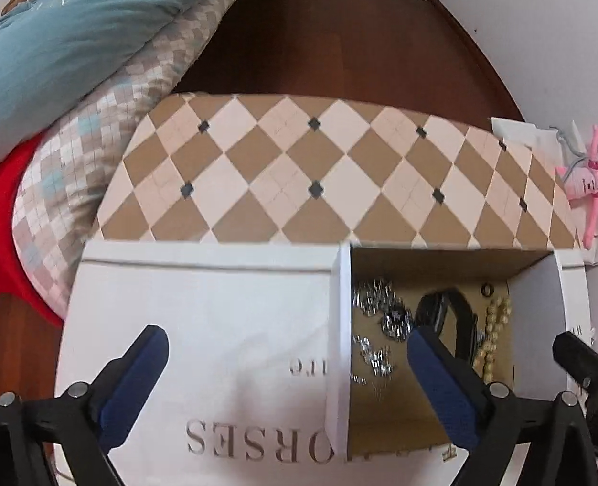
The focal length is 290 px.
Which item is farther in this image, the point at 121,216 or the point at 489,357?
the point at 121,216

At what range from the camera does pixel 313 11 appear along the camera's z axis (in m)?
1.252

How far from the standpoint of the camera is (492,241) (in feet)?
0.806

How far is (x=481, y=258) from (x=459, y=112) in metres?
1.070

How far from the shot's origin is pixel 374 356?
20.6 cm

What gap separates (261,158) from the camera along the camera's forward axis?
0.905 feet

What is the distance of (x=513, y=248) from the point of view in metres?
0.165

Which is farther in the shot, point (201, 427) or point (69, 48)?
point (69, 48)

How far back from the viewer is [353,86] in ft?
3.206

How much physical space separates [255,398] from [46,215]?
291 mm

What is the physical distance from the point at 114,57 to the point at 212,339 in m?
0.395

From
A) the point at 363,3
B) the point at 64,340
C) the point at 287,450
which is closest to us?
the point at 287,450

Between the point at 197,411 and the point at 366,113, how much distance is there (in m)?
0.337

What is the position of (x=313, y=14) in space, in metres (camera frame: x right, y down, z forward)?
(0.093, -1.239, 1.234)

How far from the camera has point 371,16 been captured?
49.35 inches

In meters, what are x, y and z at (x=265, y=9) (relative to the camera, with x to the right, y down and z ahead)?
(-0.169, -1.313, 1.259)

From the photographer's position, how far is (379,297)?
0.218 metres

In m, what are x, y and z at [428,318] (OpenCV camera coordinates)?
(0.094, 0.054, 0.193)

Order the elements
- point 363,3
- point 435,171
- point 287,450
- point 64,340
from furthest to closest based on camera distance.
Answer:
point 363,3 > point 435,171 > point 64,340 > point 287,450

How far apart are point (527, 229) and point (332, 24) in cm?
143.7

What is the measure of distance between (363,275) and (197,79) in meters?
1.124

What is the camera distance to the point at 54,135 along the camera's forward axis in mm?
252
